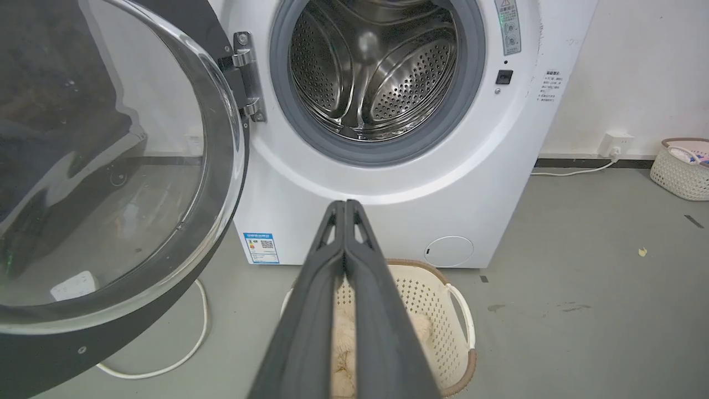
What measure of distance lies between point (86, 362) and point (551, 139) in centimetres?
134.5

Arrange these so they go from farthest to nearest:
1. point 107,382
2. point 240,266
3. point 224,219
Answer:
point 240,266 → point 107,382 → point 224,219

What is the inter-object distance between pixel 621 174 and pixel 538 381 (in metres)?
1.00

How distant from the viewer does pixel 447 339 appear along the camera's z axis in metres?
0.47

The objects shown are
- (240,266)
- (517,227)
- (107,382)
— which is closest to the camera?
(107,382)

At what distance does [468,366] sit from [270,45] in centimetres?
55.7

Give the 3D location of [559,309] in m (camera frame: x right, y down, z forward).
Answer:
(0.481, 0.271, 0.608)

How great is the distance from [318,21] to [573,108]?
3.060ft

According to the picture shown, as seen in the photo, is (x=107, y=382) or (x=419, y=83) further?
(x=419, y=83)

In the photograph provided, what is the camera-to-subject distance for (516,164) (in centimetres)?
48.8

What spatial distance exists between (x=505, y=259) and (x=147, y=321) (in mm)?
784

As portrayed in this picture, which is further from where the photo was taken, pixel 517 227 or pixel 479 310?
pixel 517 227

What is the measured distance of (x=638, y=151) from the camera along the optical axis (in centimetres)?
103.0

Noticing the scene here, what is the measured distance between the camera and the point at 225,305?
2.049 ft

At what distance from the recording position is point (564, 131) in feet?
3.28

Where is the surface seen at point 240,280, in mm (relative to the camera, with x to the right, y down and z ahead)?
(-282, 223, 681)

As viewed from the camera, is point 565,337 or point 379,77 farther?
point 379,77

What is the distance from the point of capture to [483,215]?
0.56m

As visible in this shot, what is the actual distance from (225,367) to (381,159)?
0.51 m

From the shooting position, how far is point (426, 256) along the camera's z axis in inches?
25.31

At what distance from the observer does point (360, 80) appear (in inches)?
30.54

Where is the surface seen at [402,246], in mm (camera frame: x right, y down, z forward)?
(117, 126, 627)

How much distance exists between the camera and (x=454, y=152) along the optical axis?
49.8cm
